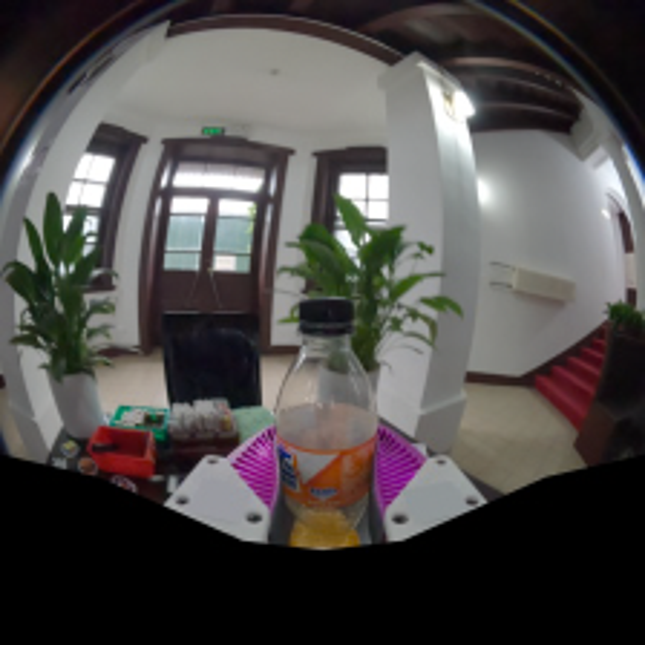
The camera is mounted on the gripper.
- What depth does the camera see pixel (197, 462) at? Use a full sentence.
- Relative to the camera, pixel (197, 462) sits at a depth of 0.35 metres.
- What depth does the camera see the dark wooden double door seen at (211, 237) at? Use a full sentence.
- Relative to the camera, the dark wooden double door seen at (211, 237) sits at a depth of 3.19 metres.
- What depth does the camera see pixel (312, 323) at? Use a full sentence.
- Relative to the camera, pixel (312, 323) sits at a depth of 0.10 metres.
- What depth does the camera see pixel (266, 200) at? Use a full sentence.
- Relative to the camera, pixel (266, 200) sits at a depth of 3.28 metres.
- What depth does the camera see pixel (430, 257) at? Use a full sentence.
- Relative to the camera, pixel (430, 257) sits at a depth of 1.07 metres.
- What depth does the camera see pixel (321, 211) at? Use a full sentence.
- Relative to the camera, pixel (321, 211) sits at a depth of 3.36 metres.
